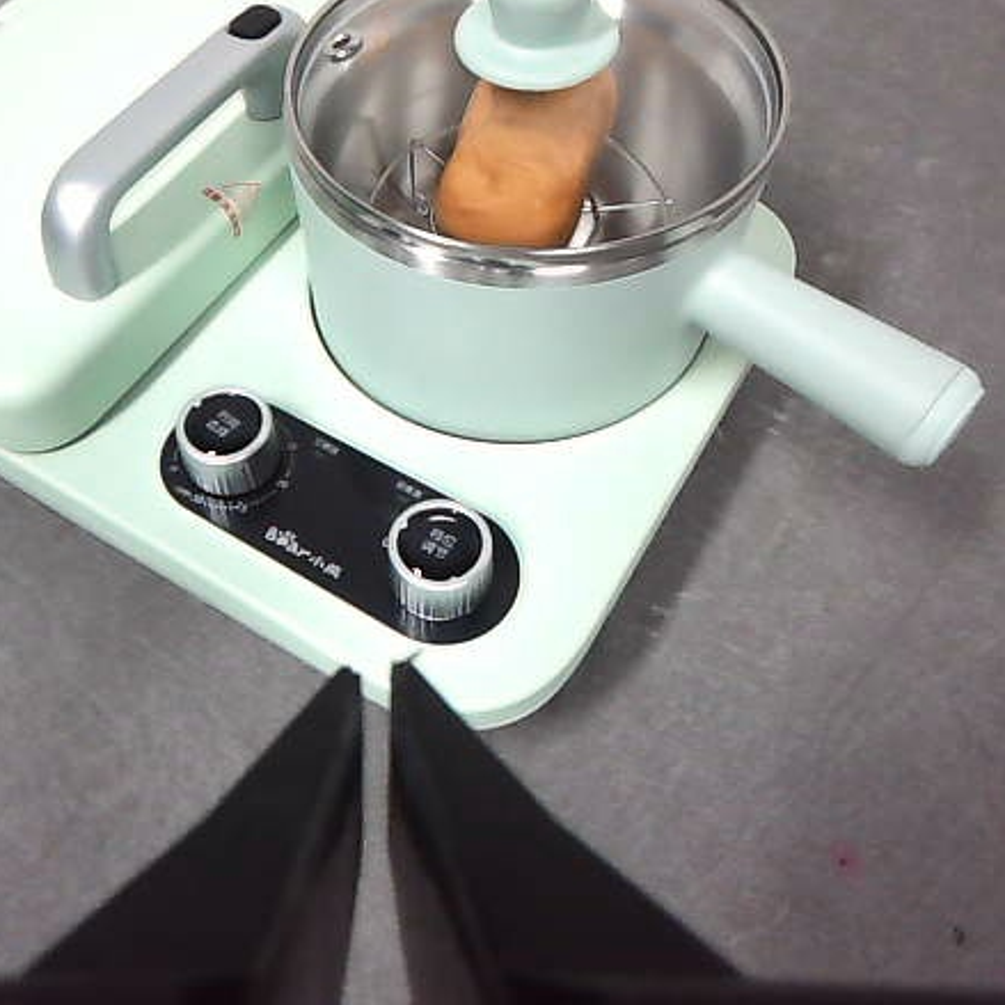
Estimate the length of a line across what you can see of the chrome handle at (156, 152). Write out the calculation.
Physical size ≈ 13.5 cm
Edges: (48, 269), (291, 9)
Apparent size = sqrt((291 - 48)^2 + (269 - 9)^2) = 356 px
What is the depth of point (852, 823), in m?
0.34
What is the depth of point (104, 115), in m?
0.41
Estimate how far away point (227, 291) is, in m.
0.40
